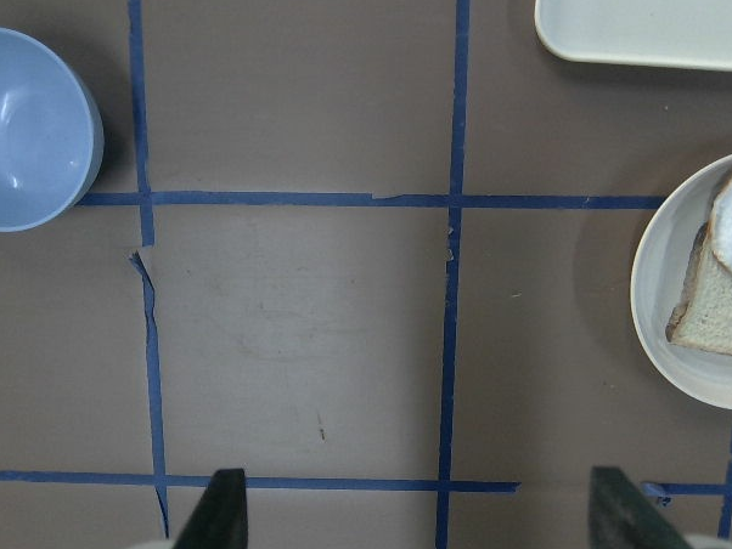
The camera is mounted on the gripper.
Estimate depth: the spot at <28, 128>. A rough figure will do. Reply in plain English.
Estimated at 426 mm.
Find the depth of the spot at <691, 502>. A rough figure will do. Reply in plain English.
Looks like 472 mm.
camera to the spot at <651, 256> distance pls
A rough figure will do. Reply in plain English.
Roughly 428 mm.
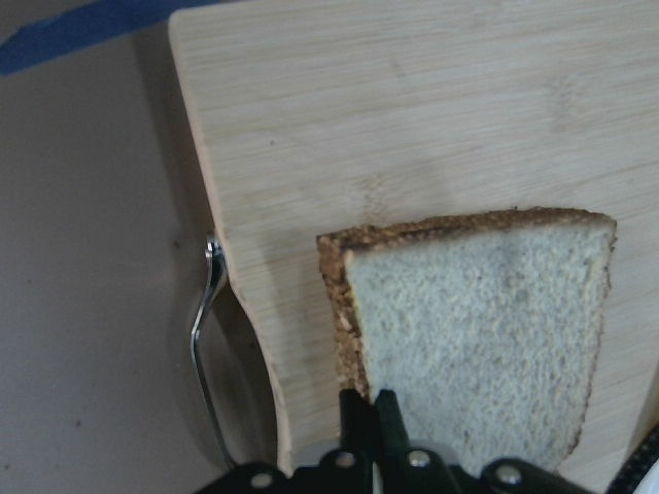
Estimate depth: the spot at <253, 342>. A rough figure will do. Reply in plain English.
Estimated at 172 mm.
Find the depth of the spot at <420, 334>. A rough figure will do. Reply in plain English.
Looks like 157 mm.
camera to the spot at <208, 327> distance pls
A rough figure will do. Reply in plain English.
Roughly 166 mm.
